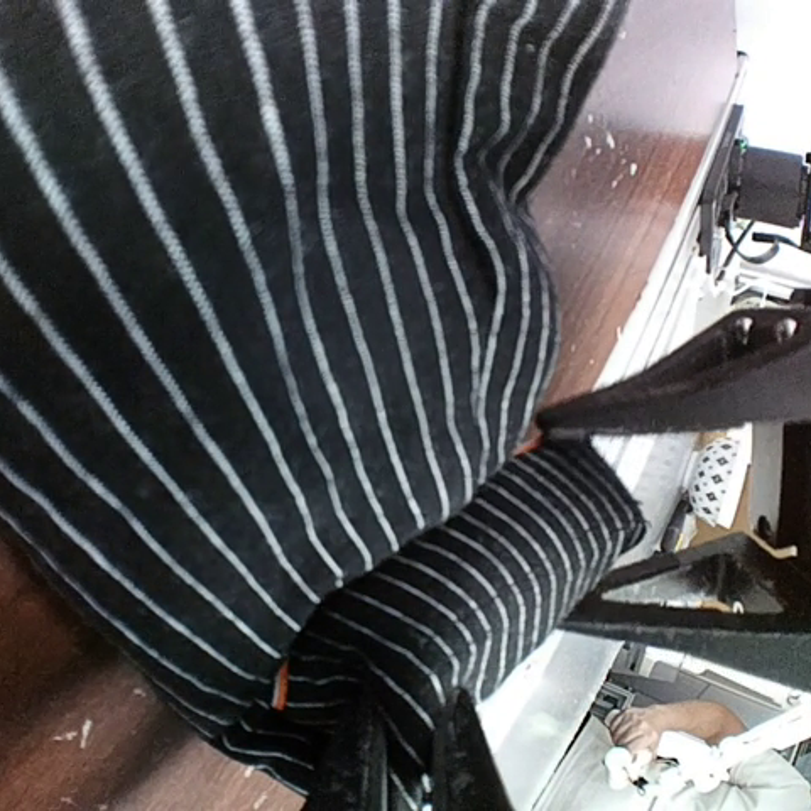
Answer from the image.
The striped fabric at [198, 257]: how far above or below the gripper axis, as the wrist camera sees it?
up: 3 in
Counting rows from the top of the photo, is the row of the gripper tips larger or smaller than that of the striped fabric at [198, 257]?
larger
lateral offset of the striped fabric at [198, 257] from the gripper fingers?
left: 1 in
